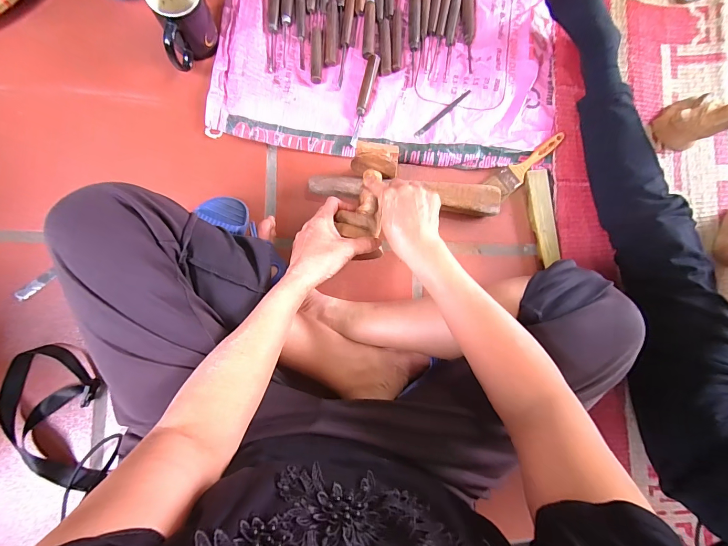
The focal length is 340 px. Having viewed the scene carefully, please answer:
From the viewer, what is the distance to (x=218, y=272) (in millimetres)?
400

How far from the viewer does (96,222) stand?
352mm

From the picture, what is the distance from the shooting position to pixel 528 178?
24.68 inches

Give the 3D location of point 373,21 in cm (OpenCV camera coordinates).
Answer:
(1.8, -46.0, 62.7)

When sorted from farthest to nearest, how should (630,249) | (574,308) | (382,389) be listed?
(630,249) → (382,389) → (574,308)

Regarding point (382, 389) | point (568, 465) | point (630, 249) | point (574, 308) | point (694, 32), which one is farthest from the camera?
point (694, 32)

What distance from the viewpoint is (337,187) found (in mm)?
576

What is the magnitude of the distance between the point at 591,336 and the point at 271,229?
1.475 feet

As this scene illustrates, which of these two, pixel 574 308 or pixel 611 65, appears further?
pixel 611 65

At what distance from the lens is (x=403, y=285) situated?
599mm

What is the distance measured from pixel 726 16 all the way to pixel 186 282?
1138 millimetres

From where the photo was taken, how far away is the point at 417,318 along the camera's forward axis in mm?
487

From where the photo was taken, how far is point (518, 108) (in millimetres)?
637

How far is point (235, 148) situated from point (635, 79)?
772 mm

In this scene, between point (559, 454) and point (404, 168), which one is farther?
point (404, 168)

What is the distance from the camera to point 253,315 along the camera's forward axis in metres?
0.401

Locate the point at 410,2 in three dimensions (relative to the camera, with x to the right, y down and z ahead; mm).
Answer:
(86, -500, 633)

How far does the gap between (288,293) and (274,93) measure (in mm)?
397

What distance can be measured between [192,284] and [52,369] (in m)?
0.366

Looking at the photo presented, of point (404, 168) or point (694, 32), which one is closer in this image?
point (404, 168)

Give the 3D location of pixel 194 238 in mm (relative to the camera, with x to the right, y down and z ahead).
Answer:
(-194, -40, 392)

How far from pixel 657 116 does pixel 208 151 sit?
0.839 meters

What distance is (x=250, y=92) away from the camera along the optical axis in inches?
23.34
